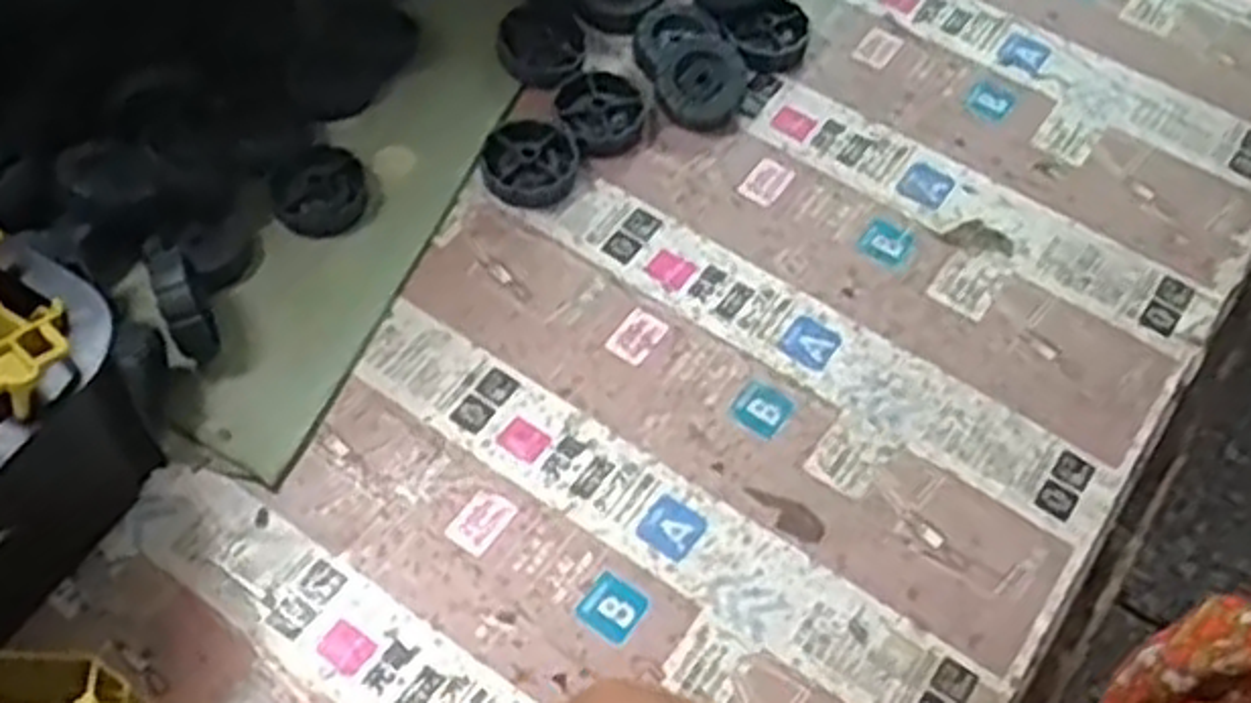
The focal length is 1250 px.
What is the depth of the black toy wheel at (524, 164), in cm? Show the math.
Edge pixels: (480, 163), (580, 163)
Actual span ≈ 4.1 cm
Span in the image = 580 - 480 = 100 px
Depth = focal length × actual span / span in the image = 1250 × 4.1 / 100 = 51.2 cm
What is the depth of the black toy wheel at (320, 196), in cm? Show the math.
Edge pixels: (270, 191), (369, 191)
Actual span ≈ 4.0 cm
Span in the image = 369 - 270 = 99 px
Depth = focal length × actual span / span in the image = 1250 × 4.0 / 99 = 50.5 cm
